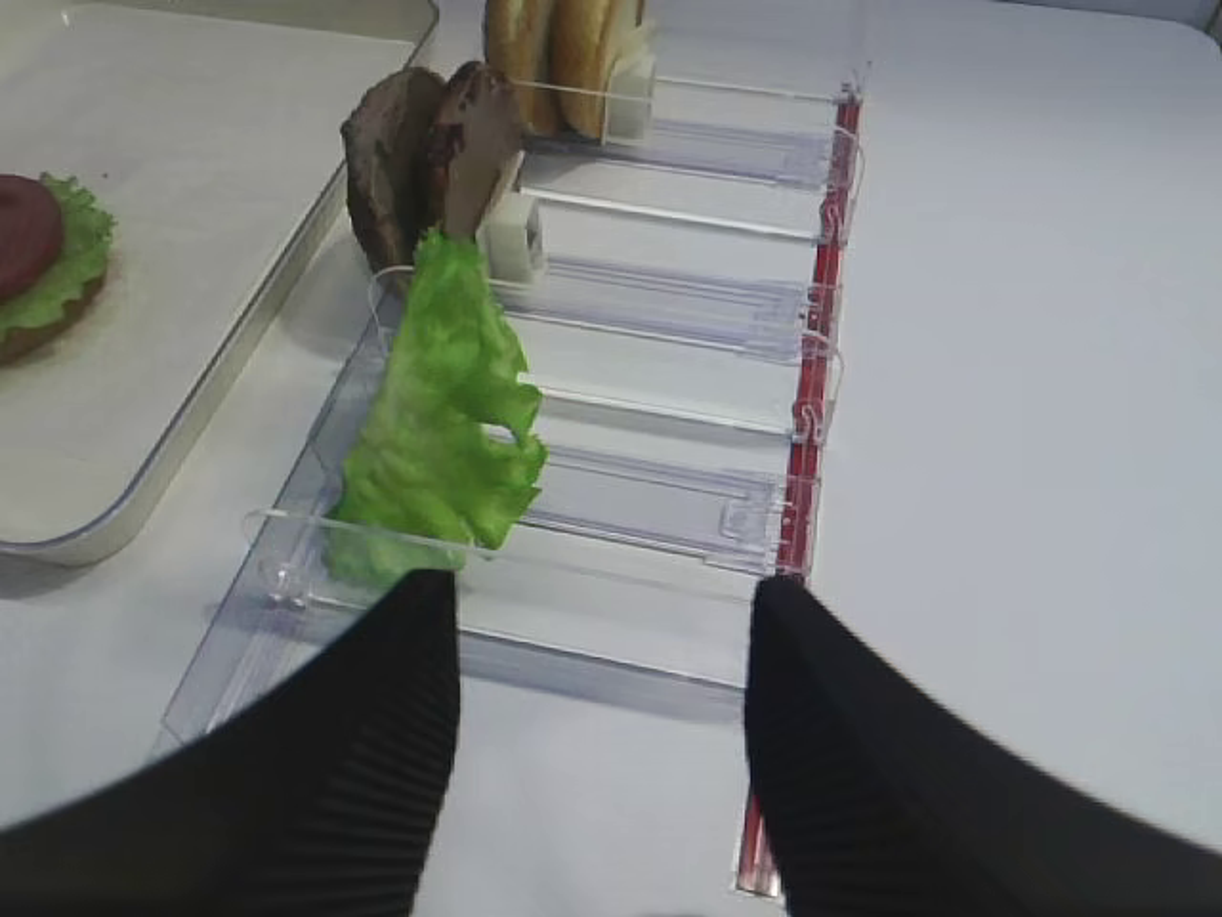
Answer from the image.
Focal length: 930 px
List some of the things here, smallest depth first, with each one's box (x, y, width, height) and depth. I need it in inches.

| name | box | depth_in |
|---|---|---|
| green lettuce leaf | [327, 229, 221, 357] | 11.3 |
| bread bun | [0, 273, 105, 94] | 14.6 |
| green lettuce leaf | [0, 174, 115, 168] | 15.2 |
| bread bun | [483, 0, 80, 136] | 15.6 |
| bread bun | [550, 0, 93, 139] | 15.6 |
| white tray | [0, 0, 435, 564] | 18.5 |

